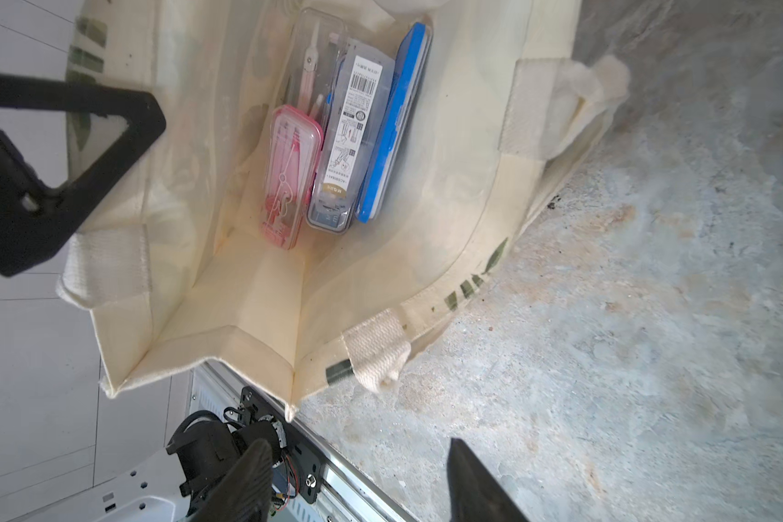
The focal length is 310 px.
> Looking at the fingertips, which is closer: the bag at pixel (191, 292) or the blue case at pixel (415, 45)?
The bag.
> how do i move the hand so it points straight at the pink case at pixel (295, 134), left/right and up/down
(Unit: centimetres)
6 cm to the left; 7 cm up.
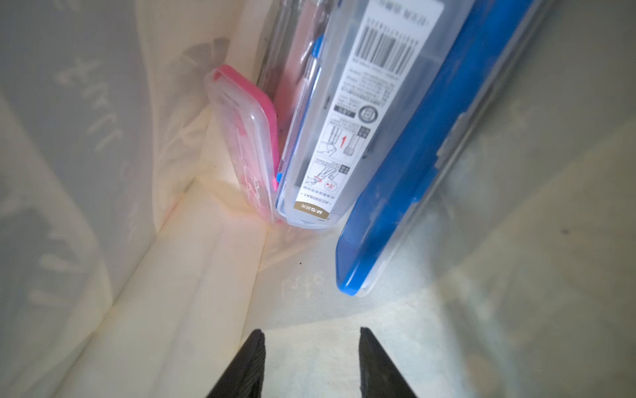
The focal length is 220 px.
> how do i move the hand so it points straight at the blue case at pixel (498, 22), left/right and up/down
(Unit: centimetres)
7 cm to the right; 11 cm up.
